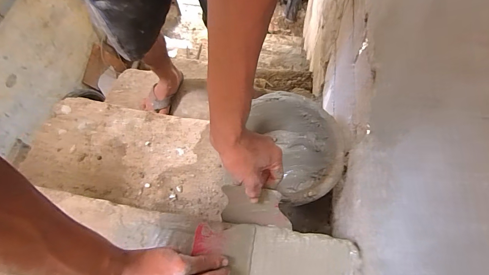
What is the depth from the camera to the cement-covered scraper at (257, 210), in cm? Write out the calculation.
Opposite edges: (221, 216), (291, 224)
Physical span across the line of sight ~ 11.8 cm
Apparent span = sqrt((291 - 221)**2 + (224 - 216)**2) = 70 px
Focal length ~ 300 px
Distance from the camera = focal length * physical span / apparent span = 300 * 11.8 / 70 = 50.6 cm
